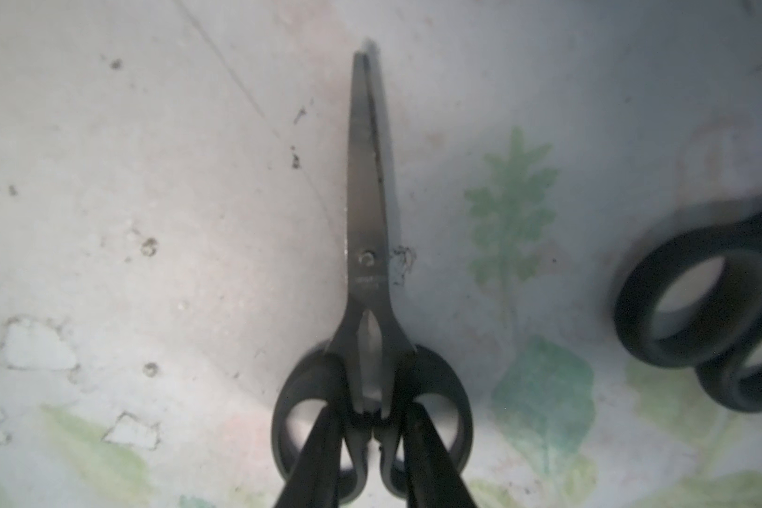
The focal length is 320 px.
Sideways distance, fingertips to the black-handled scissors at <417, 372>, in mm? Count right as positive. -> 14
